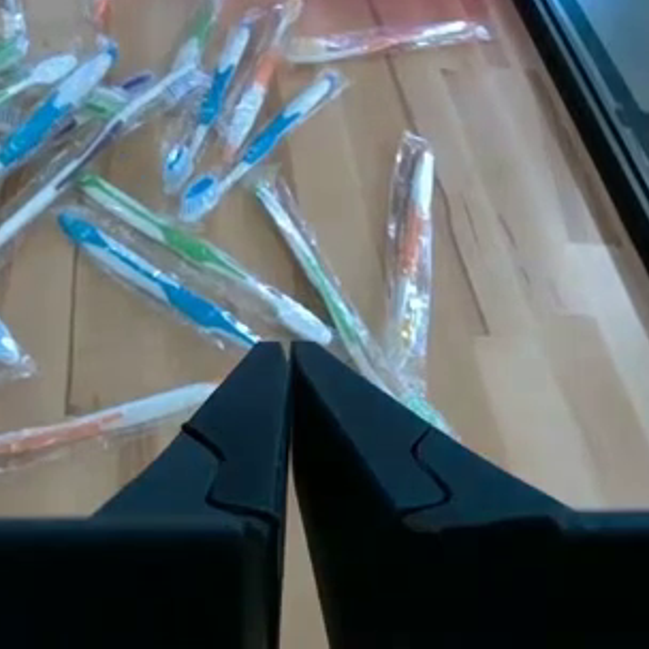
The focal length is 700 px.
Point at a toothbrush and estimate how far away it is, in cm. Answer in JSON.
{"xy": [107, 197], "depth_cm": 39.0}
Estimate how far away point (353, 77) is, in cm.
50.2
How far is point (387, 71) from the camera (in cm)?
51.2
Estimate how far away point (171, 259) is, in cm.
37.6
